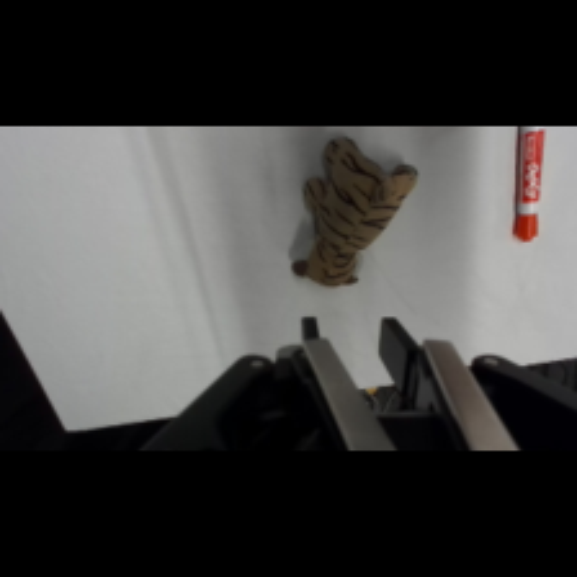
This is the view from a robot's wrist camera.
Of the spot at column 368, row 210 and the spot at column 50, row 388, the spot at column 50, row 388 is lower.
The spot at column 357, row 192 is 2.8cm above the table.
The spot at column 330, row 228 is 2.2cm above the table.
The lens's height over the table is 34.7cm.
